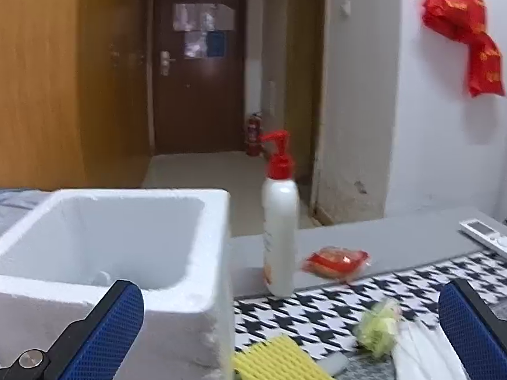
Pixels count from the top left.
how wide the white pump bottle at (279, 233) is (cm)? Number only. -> 3.9
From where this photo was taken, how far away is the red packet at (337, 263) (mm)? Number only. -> 464
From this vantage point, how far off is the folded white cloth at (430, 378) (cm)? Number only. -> 27.8
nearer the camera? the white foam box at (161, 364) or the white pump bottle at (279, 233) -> white foam box
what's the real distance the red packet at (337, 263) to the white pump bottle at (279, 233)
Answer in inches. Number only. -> 4.5
